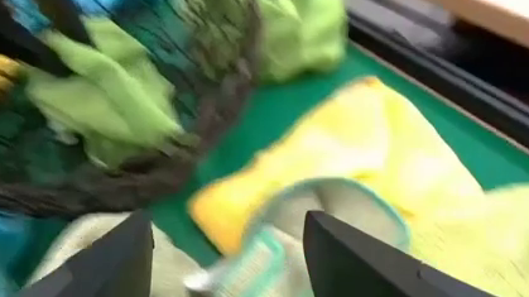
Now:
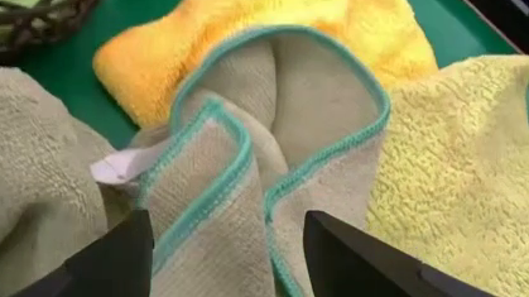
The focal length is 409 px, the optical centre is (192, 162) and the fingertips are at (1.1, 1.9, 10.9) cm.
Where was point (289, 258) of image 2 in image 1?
out of view
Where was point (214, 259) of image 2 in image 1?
out of view
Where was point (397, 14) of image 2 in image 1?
[438, 157]
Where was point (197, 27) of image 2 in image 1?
[263, 178]
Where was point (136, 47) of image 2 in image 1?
[219, 195]
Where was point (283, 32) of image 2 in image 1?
[323, 181]
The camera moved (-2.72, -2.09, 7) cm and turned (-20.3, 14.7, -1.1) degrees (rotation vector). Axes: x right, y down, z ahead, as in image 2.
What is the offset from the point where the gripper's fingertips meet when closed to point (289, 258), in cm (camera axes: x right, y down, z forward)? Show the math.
In image 1: out of view, so can't triangulate
Depth by eye ≈ 14.0 cm
Right of the camera = (x - centre x) * depth / focal length = (289 - 192) * 14.0 / 409 = 3.3 cm
Down from the camera = (y - centre y) * depth / focal length = (258 - 162) * 14.0 / 409 = 3.3 cm
From the fingertips = (right, down, depth) - fingertips = (3.3, 3.3, 14.0) - (1.1, 1.9, 10.9) = (2.2, 1.4, 3.1) cm
Between the fingers? no
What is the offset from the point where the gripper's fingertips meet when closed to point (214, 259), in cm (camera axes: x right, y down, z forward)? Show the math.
In image 1: out of view, so can't triangulate
Depth by eye ≈ 13.0 cm
Right of the camera = (x - centre x) * depth / focal length = (214 - 192) * 13.0 / 409 = 0.7 cm
Down from the camera = (y - centre y) * depth / focal length = (259 - 162) * 13.0 / 409 = 3.1 cm
From the fingertips = (right, down, depth) - fingertips = (0.7, 3.1, 13.0) - (1.1, 1.9, 10.9) = (-0.4, 1.2, 2.1) cm
Between the fingers? no
